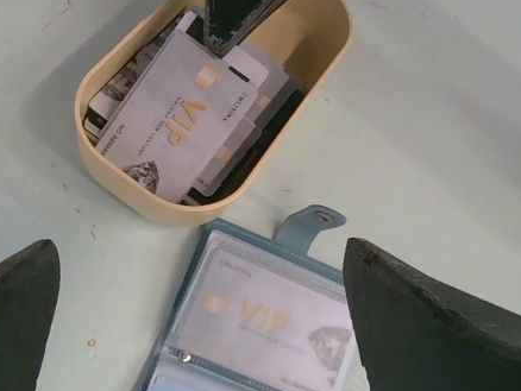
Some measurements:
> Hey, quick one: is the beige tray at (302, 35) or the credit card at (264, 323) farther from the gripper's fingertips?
The beige tray
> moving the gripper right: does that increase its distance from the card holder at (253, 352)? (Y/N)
N
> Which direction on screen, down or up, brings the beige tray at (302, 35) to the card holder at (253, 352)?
Down
